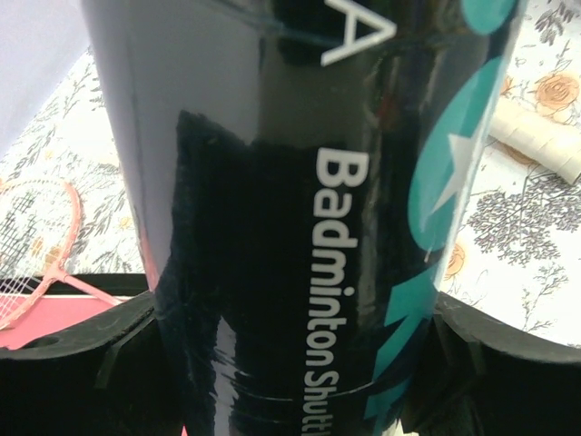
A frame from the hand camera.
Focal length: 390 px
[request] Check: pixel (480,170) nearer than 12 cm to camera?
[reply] Nope
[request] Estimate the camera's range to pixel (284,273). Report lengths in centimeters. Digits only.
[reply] 6.2
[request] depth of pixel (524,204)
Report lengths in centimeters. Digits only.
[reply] 25.6
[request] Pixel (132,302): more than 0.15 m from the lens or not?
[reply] Nope
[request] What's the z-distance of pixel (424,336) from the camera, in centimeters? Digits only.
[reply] 8.5
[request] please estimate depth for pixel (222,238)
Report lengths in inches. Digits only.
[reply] 2.4
